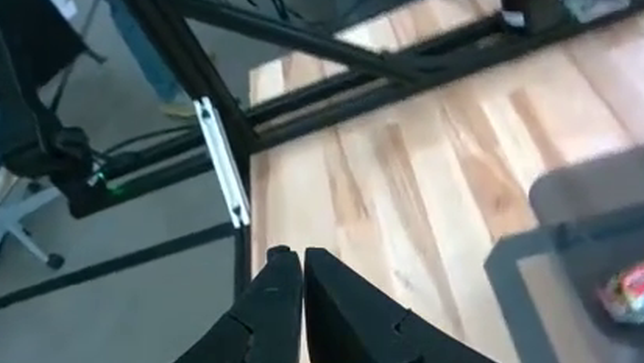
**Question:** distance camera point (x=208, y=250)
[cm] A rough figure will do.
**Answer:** about 173 centimeters

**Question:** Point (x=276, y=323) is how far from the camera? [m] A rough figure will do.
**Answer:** about 0.07 meters

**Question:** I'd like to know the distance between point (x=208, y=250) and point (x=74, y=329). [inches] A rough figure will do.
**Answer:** about 22 inches

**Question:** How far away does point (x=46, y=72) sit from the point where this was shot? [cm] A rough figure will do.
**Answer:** about 307 centimeters

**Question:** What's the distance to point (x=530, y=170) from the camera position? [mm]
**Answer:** about 492 millimeters

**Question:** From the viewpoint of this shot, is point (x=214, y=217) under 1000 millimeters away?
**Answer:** no

